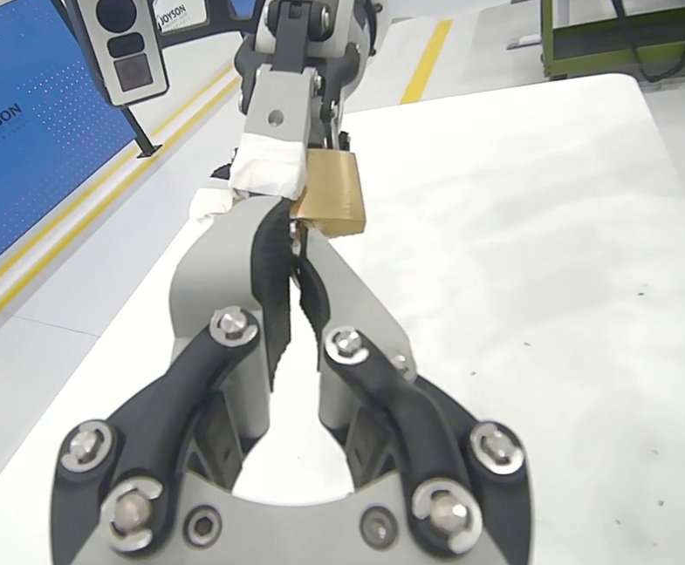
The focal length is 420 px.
Operator: Give the 3D distance separating the brass lock at pixel x=331, y=189 and pixel x=514, y=339.
1. 20.1 in 2. 10.2 in
Robot: 2. 10.2 in
Operator: Give the 3D distance separating pixel x=498, y=302 and pixel x=596, y=107.
1. 21.2 in 2. 35.0 in 3. 12.8 in
Robot: 3. 12.8 in
Operator: Give the 3D distance separating pixel x=338, y=165 and pixel x=218, y=93.
1. 127.2 in 2. 85.4 in
Robot: 1. 127.2 in
